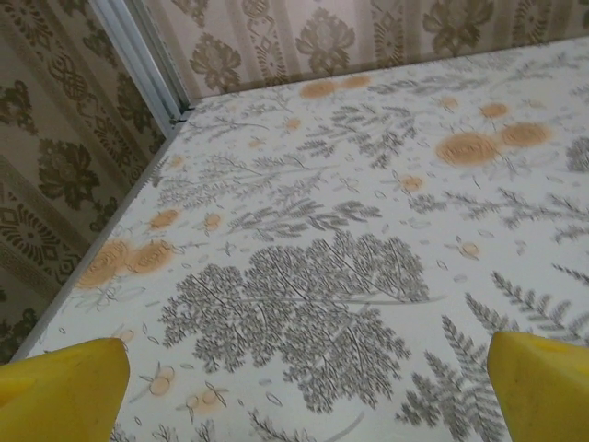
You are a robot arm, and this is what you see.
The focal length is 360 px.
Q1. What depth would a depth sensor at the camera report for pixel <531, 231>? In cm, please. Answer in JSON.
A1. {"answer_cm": 20}

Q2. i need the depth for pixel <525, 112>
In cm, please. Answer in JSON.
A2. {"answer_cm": 27}

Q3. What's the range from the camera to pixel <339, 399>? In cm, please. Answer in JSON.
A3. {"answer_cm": 16}

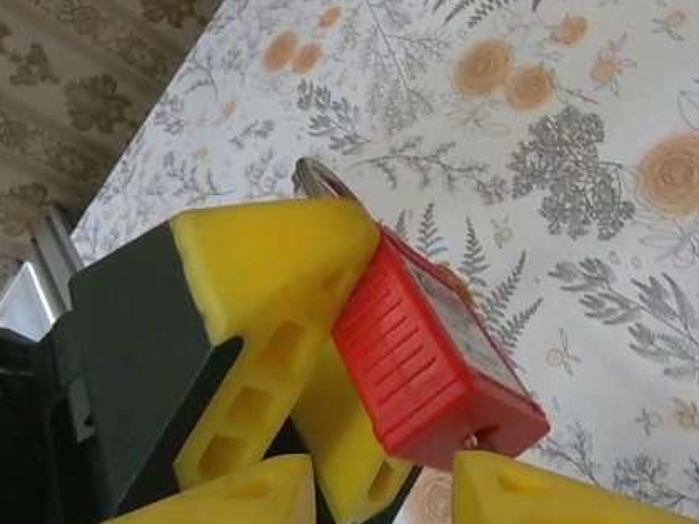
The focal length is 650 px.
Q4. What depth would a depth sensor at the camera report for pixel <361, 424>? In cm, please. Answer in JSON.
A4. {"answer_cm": 16}

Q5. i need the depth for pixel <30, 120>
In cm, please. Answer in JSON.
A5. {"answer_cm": 69}

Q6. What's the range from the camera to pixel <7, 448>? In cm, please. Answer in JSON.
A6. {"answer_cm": 13}

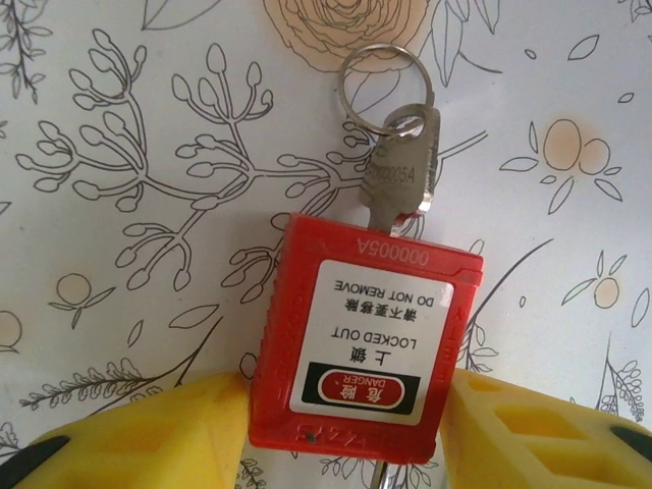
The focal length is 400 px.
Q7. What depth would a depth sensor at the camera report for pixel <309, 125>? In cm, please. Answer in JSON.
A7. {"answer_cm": 9}

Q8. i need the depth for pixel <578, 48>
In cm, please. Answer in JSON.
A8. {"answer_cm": 10}

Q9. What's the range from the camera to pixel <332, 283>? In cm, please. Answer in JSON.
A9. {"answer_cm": 7}

